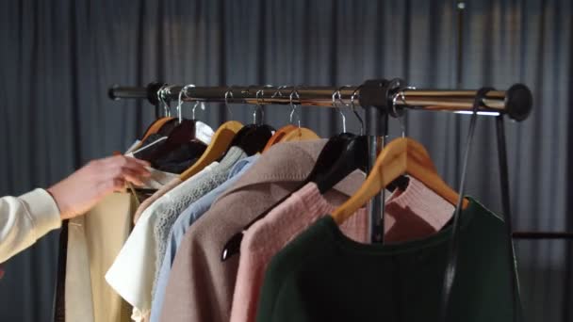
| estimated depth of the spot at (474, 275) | 1.85 m |
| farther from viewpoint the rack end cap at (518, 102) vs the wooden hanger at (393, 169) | The wooden hanger |
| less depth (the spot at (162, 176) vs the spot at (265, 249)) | The spot at (265, 249) |
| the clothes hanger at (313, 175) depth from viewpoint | 1.90 m |
